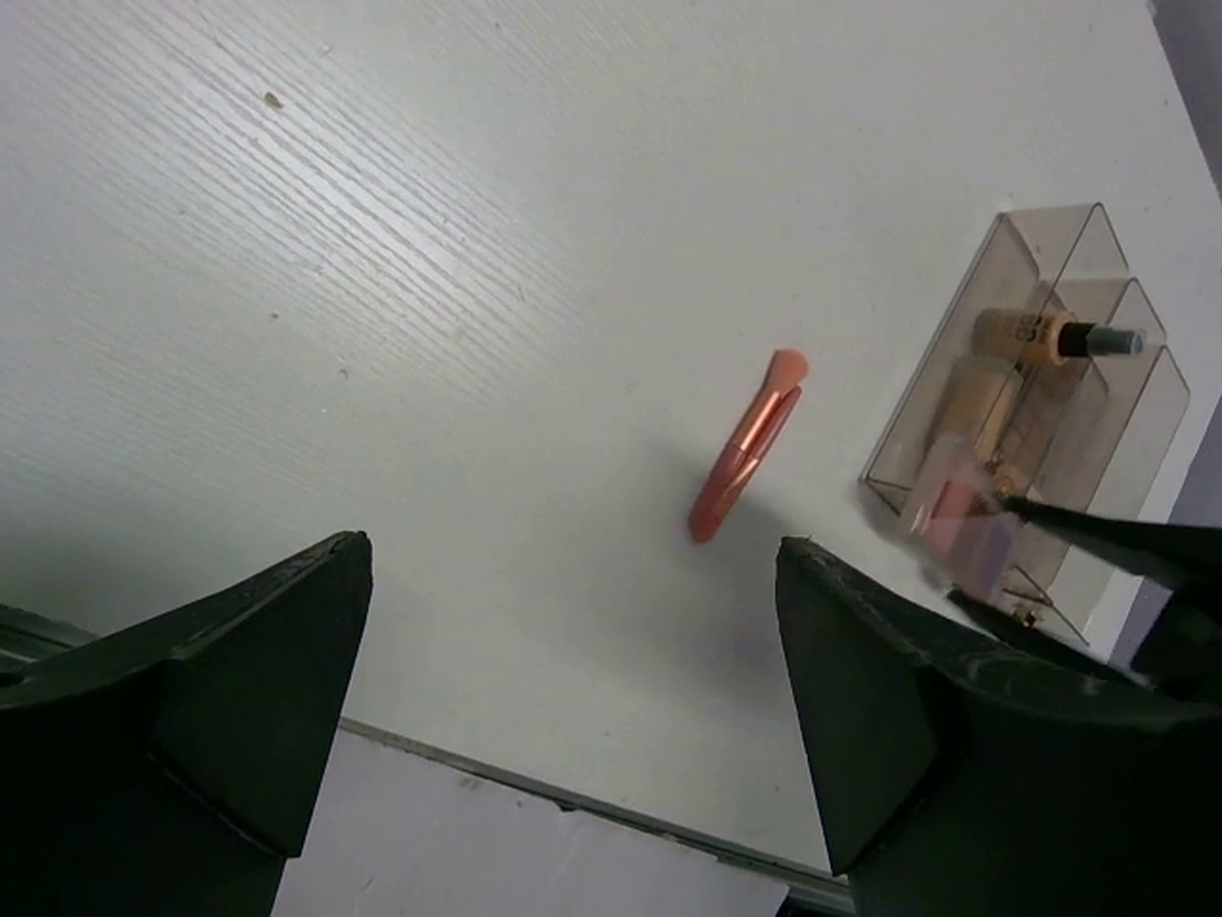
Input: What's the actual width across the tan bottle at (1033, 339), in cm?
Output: 3.5
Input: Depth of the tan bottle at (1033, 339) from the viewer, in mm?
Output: 495
